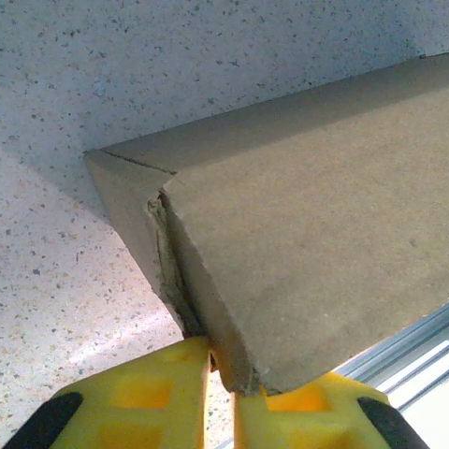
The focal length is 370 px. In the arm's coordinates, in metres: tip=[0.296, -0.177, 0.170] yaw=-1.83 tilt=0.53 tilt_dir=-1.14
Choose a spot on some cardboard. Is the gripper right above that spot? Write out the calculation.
Cardboard: at (298, 224)
Where the gripper would land: (121, 244)
Gap right in the image ~ 0.012 m
Gap up in the image ~ 0.035 m
Image right, in the arm's axes = (cos(yaw), sin(yaw)) = (cos(-1.83), sin(-1.83)) = (-0.256, -0.967)
Image up, in the arm's axes = (-sin(yaw), cos(yaw)) = (0.967, -0.256)
Move = gap right * image right + gap up * image up = 0.012 * (-0.256, -0.967) + 0.035 * (0.967, -0.256) = (0.031, -0.021) m
Goal = tip + move = (0.296, -0.177) + (0.031, -0.021) = (0.327, -0.198) m
Distance to move = sqrt(0.031**2 + (-0.021)**2) = 0.037 m
Lined up (within 0.02 m)? 0.037 >= 0.02, so no
